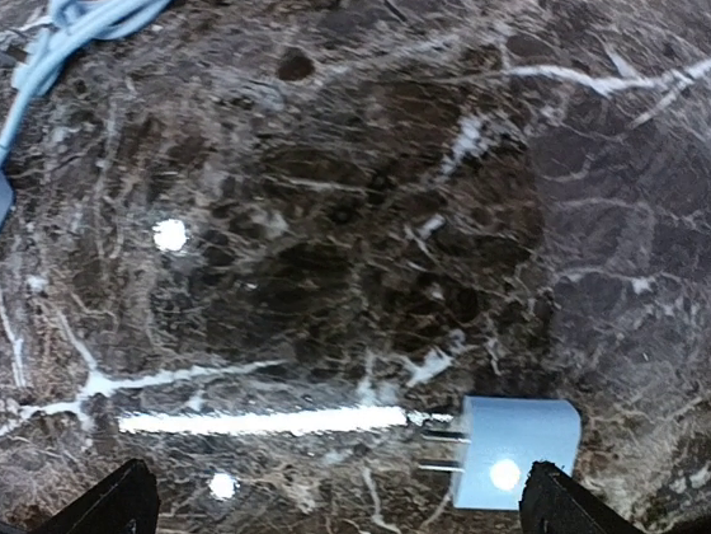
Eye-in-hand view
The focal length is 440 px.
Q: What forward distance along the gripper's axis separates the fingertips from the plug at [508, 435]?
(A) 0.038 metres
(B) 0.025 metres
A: A
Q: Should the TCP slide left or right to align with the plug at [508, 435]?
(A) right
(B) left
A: A
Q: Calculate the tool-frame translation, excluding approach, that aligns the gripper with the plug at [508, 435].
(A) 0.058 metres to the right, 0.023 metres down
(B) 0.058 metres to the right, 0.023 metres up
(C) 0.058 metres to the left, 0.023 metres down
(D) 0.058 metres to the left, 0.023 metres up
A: A
